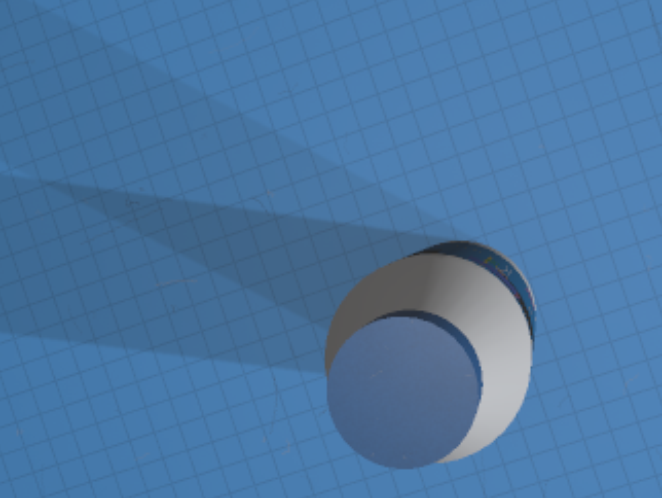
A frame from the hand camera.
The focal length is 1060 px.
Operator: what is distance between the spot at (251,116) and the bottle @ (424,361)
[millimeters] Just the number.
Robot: 165
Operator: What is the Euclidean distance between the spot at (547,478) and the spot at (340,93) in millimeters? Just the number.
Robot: 141
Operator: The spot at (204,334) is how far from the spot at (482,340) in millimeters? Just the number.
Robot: 152
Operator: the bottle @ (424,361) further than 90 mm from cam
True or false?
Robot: True
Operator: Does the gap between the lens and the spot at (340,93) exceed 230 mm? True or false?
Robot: True
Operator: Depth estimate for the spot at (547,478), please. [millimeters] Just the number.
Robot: 337
